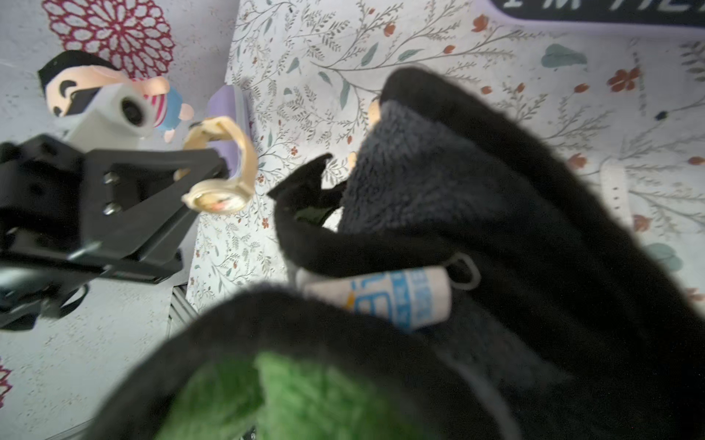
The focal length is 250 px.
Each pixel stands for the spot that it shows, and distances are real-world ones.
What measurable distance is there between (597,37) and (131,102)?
0.369 meters

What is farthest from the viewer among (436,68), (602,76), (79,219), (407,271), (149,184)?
(436,68)

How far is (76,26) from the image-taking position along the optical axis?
40.4 cm

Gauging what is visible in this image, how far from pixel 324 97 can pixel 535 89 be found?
252mm

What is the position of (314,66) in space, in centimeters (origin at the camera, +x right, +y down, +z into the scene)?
(-5.4, -21.1, 37.6)

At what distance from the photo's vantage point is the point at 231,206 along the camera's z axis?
156 millimetres

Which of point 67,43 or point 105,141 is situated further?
point 67,43

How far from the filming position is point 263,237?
42.8 cm

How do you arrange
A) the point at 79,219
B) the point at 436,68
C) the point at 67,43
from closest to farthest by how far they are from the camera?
the point at 79,219 < the point at 436,68 < the point at 67,43

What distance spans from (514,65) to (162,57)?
618 millimetres

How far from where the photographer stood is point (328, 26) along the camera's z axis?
14.26 inches

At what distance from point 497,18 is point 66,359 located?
88.1cm

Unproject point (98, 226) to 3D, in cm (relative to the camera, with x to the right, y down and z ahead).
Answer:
(-13.4, 0.5, 13.1)

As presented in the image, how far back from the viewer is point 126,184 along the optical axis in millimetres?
152

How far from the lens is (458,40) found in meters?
0.255

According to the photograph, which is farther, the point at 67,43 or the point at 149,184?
the point at 67,43

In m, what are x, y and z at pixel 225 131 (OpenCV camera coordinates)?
(-0.084, -0.054, 0.168)

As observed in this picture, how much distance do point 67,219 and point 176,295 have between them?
1.965 ft

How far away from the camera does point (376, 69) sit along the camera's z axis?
31.1 centimetres

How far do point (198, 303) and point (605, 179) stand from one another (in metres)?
0.676

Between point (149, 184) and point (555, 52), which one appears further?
point (555, 52)

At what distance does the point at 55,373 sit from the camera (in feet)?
1.635

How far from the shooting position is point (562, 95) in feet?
0.674
